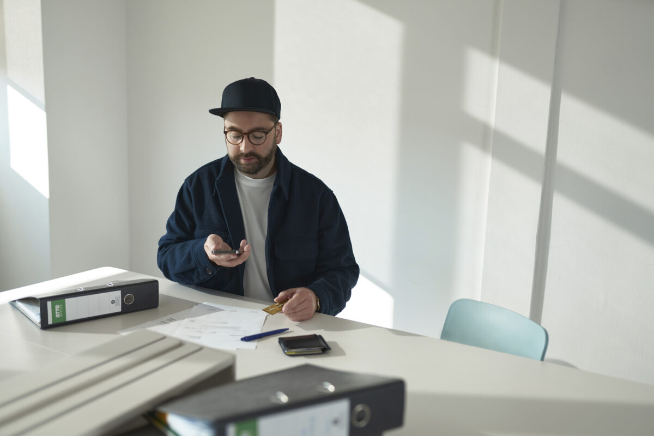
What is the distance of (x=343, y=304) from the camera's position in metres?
2.04

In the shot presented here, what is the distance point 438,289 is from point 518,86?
1.29 metres

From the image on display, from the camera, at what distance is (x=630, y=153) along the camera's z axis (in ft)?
8.62

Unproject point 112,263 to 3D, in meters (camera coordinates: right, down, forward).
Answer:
(-1.77, 0.38, 4.13)

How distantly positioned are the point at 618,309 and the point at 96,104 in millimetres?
3791

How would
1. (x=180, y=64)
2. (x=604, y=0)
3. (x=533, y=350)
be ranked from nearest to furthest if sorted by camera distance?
(x=533, y=350) < (x=604, y=0) < (x=180, y=64)

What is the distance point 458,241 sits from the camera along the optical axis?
306 centimetres

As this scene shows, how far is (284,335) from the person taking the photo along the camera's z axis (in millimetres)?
1629

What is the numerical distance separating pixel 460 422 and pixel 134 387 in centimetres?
73

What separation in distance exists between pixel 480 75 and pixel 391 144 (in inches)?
26.2

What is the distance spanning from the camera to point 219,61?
11.9ft

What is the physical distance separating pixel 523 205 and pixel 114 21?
3.31 meters

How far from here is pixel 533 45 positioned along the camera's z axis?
107 inches

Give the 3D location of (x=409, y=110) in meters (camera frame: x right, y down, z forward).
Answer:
(0.51, -0.67, 3.11)

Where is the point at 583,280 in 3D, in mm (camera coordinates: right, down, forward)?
(1430, 348, 2787)

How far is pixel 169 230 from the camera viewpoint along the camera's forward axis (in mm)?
2238

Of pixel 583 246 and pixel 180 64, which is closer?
pixel 583 246

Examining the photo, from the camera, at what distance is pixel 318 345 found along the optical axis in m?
1.51

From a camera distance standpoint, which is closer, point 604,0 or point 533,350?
point 533,350

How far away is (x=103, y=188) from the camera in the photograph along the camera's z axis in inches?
157

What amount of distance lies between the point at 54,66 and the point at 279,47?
1568 mm

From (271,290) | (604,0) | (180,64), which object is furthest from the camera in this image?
(180,64)
